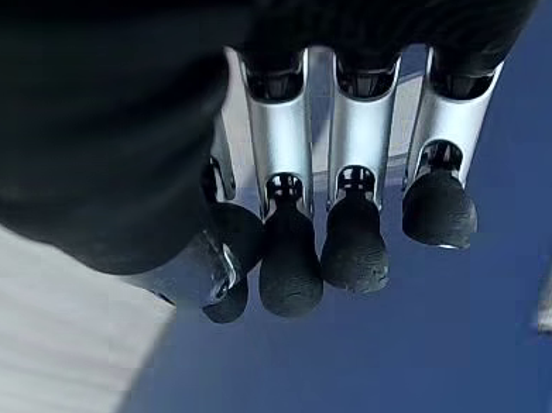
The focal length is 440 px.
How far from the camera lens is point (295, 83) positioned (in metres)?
0.121

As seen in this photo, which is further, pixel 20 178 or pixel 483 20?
pixel 483 20

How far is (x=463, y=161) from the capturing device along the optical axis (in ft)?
0.427

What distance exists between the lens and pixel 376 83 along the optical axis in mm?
120

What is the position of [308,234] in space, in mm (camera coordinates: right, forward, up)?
(9, 124, -8)

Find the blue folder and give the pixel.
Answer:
(404, 409)

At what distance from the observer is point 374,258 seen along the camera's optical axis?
114mm

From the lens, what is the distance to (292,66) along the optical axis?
115mm

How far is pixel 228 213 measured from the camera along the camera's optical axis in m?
0.111

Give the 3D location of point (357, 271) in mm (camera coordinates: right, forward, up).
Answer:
(21, 113, -17)

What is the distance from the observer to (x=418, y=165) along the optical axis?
13.1cm

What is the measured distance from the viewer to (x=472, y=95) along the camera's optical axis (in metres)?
0.118

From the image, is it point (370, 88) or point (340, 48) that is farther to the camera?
point (370, 88)

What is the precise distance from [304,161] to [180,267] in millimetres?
62

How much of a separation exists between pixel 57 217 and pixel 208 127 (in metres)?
0.024

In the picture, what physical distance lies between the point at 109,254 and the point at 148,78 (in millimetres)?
31

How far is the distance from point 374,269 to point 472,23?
0.187 ft
